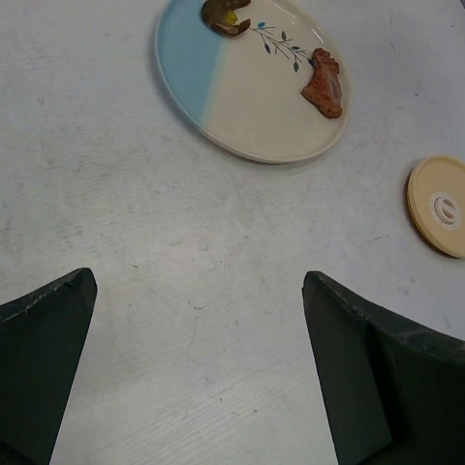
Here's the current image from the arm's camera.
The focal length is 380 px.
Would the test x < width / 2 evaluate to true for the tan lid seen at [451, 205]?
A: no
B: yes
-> A: no
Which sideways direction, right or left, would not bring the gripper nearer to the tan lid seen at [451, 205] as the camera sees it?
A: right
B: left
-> B: left
